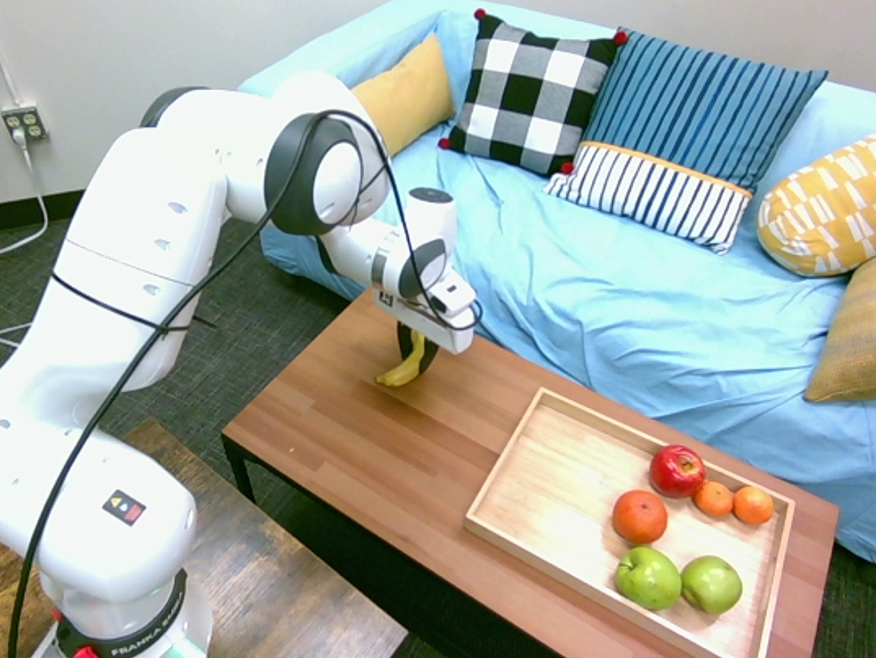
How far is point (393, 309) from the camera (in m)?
1.140
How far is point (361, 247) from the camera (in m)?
0.942
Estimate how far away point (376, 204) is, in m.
0.729
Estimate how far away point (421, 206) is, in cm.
94.9
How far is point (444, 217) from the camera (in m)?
0.960
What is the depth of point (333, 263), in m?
0.971
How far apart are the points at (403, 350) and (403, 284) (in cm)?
27.9
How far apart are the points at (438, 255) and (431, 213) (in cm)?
6.6
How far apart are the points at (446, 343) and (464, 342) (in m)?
0.032
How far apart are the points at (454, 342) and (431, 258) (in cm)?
18.4
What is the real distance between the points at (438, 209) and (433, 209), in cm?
0.8
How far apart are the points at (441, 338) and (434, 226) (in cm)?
21.1
